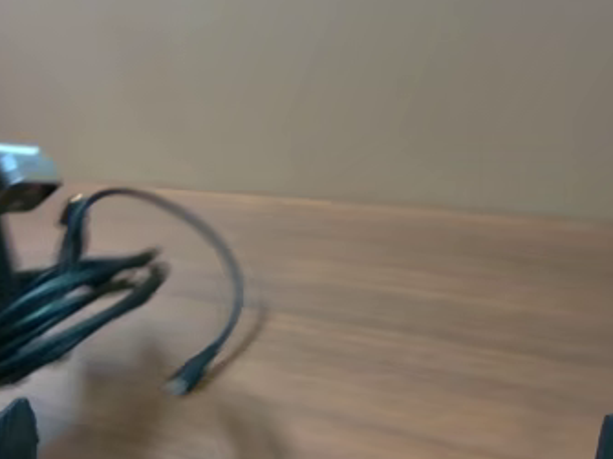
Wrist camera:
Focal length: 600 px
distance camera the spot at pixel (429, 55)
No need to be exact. The camera is 0.58 meters from the spot at pixel (429, 55).
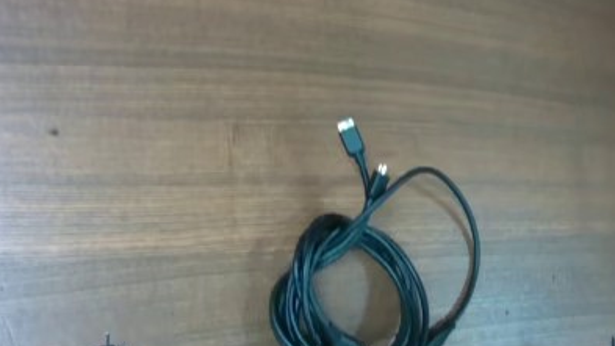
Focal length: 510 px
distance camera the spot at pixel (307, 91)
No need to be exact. The camera is 0.44 meters from the spot at pixel (307, 91).
